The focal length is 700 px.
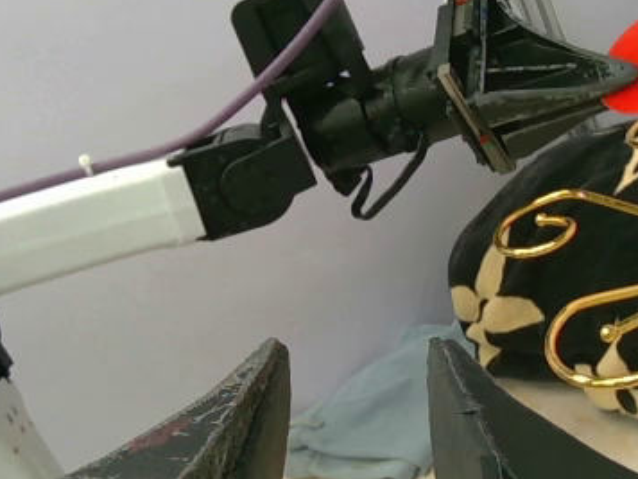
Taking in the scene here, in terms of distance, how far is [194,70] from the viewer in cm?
81.5

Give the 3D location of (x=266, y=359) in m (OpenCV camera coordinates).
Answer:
(-0.009, 0.022, 0.128)

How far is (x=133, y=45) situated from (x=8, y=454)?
1.535 feet

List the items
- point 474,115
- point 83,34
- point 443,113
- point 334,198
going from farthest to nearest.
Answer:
point 334,198 → point 83,34 → point 443,113 → point 474,115

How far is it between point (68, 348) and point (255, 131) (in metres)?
0.505

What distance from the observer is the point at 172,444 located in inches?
3.56

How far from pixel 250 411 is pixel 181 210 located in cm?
35.1

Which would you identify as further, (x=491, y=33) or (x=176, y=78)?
(x=176, y=78)

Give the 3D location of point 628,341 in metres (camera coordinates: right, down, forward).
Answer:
(0.258, 0.085, 0.564)

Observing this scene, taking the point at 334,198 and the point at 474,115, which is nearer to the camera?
the point at 474,115

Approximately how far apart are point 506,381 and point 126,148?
50.6 cm

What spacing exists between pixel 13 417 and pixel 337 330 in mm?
482

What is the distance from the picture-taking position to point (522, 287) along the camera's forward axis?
2.299 feet

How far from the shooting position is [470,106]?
371 mm

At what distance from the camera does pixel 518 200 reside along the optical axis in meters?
0.750

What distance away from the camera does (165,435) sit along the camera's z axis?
0.095 metres

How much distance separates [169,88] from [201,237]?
0.408 meters

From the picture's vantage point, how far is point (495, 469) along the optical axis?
7.8 cm

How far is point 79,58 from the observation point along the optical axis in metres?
0.780

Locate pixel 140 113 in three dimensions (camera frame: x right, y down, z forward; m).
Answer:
(-0.198, -0.140, 0.807)

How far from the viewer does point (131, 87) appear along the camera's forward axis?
0.799m

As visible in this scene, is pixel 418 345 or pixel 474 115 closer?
pixel 474 115

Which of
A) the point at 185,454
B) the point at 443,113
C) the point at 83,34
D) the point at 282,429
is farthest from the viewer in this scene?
the point at 83,34
